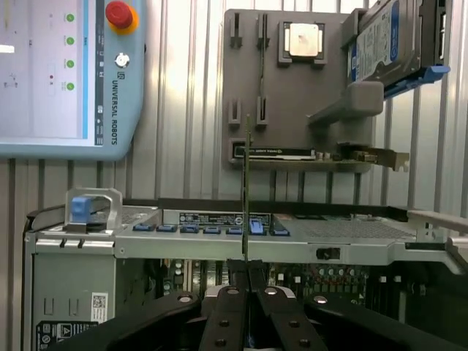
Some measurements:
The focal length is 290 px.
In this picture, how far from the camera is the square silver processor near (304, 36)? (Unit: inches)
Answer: Maybe 14.8 inches.
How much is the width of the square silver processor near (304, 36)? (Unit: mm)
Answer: roughly 41 millimetres
